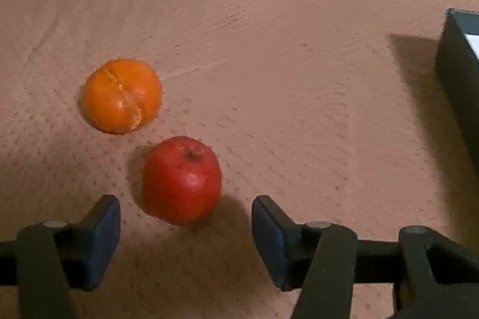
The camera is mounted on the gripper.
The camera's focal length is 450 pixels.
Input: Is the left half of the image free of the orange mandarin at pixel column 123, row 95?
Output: no
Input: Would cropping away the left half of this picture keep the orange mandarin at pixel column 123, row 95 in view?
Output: no
